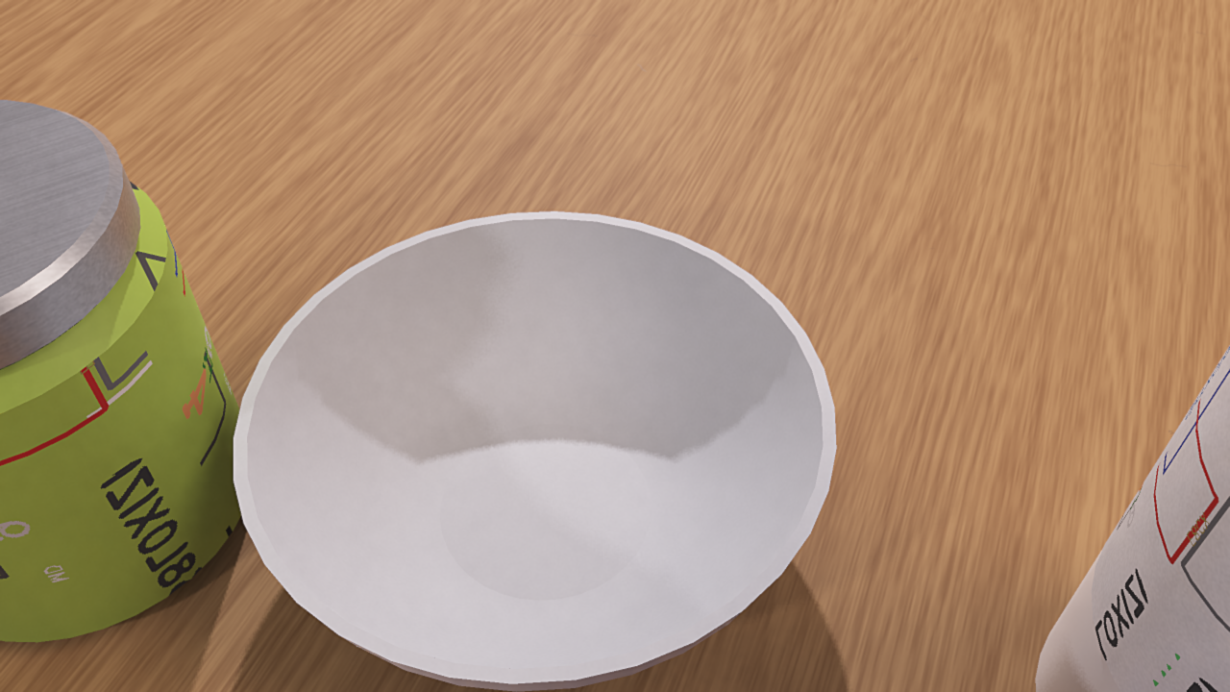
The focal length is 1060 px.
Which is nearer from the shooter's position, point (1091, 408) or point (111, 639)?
point (111, 639)

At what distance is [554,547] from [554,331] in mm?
65

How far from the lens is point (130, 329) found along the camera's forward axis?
0.701ft

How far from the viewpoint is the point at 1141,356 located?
320 mm

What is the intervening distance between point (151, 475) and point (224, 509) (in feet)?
0.107

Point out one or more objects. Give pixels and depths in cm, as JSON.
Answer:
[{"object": "bowl", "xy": [534, 450], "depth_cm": 29.0}]

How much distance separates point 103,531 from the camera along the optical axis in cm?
23.1

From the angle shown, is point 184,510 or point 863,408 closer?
point 184,510

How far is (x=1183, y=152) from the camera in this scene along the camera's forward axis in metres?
0.390

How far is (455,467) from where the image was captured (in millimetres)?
286

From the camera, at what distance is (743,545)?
251 millimetres

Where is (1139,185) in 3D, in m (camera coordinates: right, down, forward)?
(0.187, -0.057, 0.377)

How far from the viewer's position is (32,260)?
0.197 m

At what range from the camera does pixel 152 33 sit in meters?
0.445

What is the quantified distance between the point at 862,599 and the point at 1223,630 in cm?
9.9

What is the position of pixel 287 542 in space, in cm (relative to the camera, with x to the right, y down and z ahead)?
(-7.2, 4.3, 23.3)

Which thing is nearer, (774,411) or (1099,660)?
(1099,660)

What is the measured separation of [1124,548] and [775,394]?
90 millimetres
